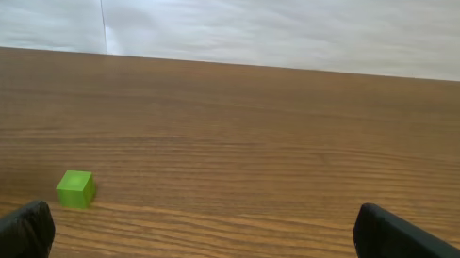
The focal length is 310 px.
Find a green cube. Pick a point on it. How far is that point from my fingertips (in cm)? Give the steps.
Where the fingertips would meet: at (203, 219), depth ≈ 9.9 cm
Green cube: at (76, 184), depth ≈ 30.7 cm
Ahead = object depth - fingertip depth = 30.7 - 9.9 = 20.8 cm
Right of the fingertips ≈ -12.5 cm
Down from the fingertips ≈ 2.9 cm
Distance = √(ahead² + right² + down²) = √(20.8² + (-12.5)² + 2.9²) = 24.4 cm
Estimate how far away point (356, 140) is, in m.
0.432
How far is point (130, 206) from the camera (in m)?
0.314
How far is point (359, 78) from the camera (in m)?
0.605
